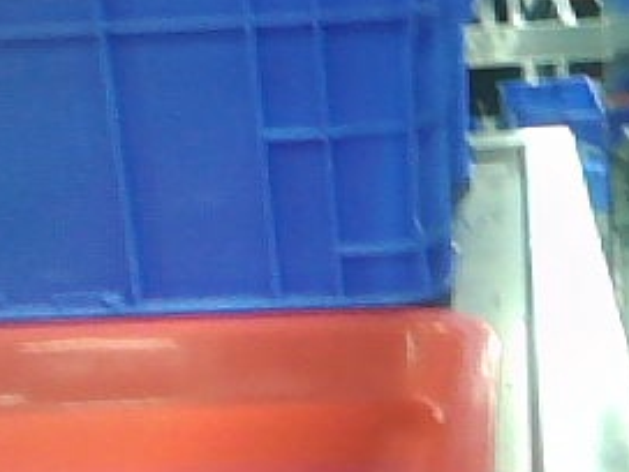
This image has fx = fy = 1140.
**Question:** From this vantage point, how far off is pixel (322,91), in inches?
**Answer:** 19.4 inches.

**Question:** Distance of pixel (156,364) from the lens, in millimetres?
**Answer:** Roughly 434 millimetres from the viewpoint.

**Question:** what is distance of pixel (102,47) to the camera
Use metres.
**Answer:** Depth: 0.506 metres.

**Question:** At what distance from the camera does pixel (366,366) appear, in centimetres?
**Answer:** Depth: 41.8 centimetres.

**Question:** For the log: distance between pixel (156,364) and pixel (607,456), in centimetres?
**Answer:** Around 18.0 centimetres, point to point.

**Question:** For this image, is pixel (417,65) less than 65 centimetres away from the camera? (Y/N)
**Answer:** Y

